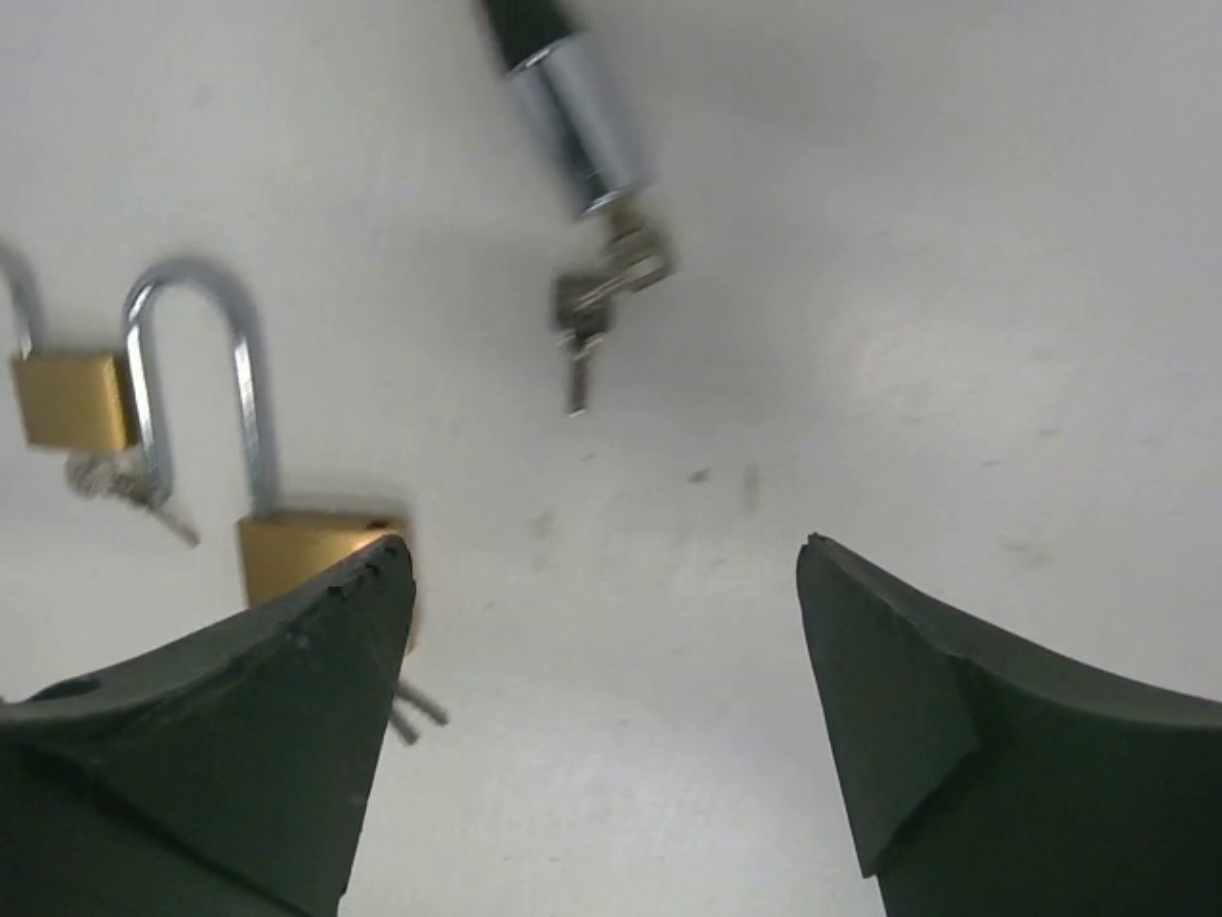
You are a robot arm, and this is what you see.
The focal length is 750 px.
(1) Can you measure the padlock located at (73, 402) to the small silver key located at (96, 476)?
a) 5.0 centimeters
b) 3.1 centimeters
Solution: b)
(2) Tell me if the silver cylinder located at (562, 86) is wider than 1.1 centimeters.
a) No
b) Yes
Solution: b)
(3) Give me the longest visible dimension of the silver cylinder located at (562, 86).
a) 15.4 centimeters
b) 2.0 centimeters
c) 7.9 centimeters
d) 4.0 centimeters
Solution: d)
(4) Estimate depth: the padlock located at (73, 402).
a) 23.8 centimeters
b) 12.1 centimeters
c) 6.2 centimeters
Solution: a)
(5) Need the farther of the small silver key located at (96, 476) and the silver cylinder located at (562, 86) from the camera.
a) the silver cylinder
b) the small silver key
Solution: b)
